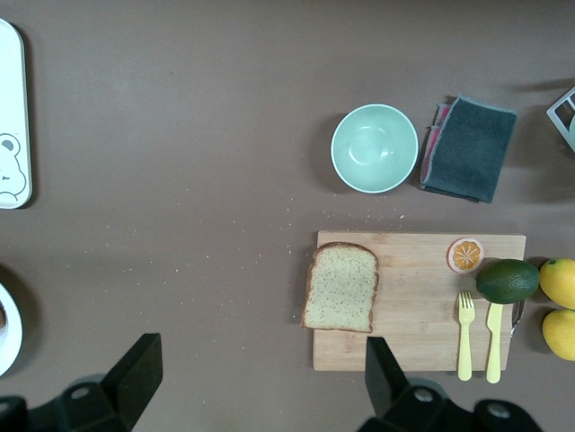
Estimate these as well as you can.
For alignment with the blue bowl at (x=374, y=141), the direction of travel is right.
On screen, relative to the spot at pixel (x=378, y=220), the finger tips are lower.
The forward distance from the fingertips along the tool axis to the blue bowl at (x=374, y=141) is 363 mm.
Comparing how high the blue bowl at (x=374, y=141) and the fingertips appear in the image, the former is higher.
